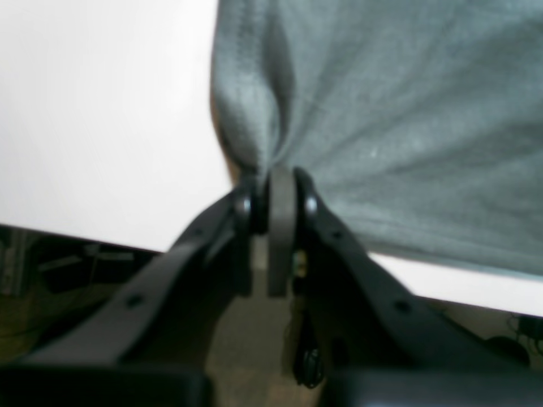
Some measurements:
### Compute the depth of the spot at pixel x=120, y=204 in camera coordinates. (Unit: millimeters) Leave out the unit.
111

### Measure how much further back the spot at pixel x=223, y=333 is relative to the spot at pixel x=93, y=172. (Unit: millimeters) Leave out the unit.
769

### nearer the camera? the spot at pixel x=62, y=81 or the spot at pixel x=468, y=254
spot at pixel x=62, y=81

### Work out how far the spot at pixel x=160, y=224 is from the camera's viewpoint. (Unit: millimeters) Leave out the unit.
115

